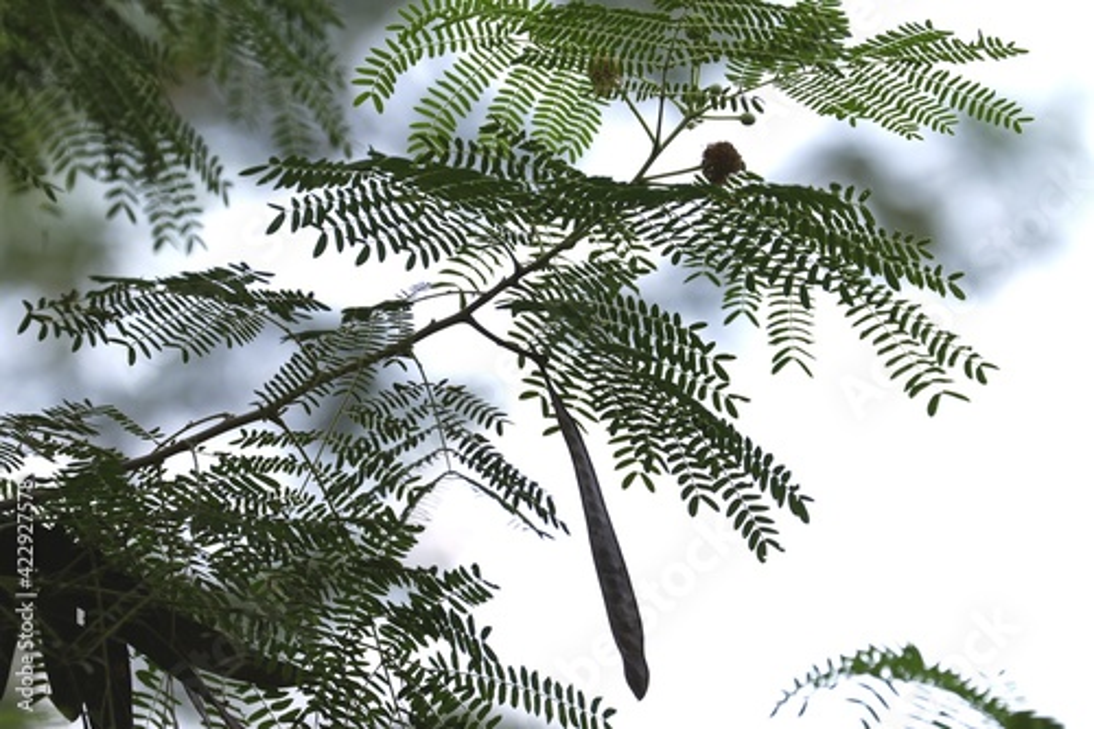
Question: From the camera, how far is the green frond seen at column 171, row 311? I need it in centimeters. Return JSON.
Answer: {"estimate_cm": 120.4}

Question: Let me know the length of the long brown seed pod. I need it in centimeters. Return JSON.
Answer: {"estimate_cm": 15.1}

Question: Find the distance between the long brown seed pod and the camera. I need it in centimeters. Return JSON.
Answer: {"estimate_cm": 107.2}

